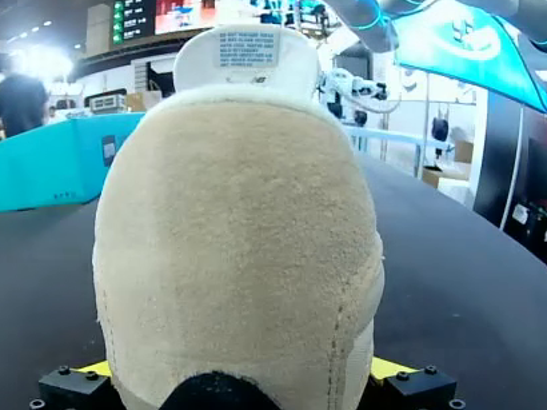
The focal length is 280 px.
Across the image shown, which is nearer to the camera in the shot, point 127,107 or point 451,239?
point 451,239

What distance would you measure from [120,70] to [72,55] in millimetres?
1426

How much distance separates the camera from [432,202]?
16.97 inches

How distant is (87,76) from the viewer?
202.24 inches

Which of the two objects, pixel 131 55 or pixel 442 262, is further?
pixel 131 55

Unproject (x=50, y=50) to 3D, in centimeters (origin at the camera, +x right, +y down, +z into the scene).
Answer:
(-504.3, -401.1, 435.7)

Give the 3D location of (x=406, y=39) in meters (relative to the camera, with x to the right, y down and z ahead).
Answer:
(0.666, -0.846, 1.119)

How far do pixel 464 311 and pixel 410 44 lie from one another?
141.5 cm

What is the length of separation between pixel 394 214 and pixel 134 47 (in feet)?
22.391

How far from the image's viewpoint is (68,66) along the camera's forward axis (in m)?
4.839

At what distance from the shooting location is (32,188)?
14.06 inches

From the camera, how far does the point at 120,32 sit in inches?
192.21

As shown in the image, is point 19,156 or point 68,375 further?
point 19,156

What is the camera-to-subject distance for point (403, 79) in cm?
388.8

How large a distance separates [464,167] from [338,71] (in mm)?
1629

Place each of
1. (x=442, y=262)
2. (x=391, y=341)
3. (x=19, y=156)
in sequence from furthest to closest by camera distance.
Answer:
(x=19, y=156), (x=442, y=262), (x=391, y=341)

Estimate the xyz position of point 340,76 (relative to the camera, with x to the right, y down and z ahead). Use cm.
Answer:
(73.3, -139.0, 276.0)

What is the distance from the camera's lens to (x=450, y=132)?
9.684 feet

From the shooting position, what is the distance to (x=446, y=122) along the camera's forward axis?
2.834 metres

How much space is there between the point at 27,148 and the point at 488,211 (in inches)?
88.97

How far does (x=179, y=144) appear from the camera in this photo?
52 mm

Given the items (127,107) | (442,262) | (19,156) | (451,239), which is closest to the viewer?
(442,262)

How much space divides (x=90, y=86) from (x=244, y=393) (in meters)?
7.324
